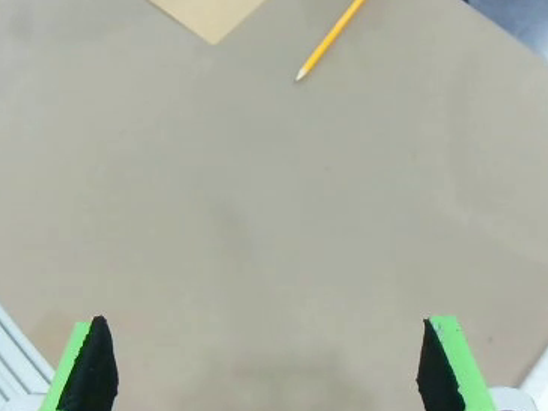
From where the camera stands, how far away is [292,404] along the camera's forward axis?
0.458m

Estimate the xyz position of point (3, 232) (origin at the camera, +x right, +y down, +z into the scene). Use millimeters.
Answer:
(-274, 30, 510)

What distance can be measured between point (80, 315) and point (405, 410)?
1.008 feet

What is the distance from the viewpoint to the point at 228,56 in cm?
57.1

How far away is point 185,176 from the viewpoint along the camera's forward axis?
20.74 inches

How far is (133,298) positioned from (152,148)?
15.1 cm

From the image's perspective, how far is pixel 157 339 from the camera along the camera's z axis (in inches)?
18.76

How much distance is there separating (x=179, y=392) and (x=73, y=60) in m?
0.373

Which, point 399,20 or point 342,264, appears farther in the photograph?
point 399,20

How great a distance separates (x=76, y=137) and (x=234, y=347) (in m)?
0.268

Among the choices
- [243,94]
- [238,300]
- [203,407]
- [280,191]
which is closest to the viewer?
[203,407]

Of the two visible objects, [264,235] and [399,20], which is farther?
[399,20]

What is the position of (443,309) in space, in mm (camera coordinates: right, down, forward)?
(155, 96, 482)

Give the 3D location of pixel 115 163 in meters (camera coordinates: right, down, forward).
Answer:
(-0.159, -0.041, 0.532)

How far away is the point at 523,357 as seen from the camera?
0.465 metres

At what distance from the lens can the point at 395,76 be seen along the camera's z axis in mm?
561

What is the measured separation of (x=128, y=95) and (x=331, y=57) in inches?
8.67

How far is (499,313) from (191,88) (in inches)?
15.00

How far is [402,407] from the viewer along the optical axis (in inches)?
17.90

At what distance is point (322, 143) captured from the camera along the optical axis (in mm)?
536

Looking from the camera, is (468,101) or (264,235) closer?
(264,235)

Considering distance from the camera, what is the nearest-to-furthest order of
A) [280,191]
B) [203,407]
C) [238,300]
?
[203,407]
[238,300]
[280,191]

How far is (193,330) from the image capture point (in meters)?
0.479
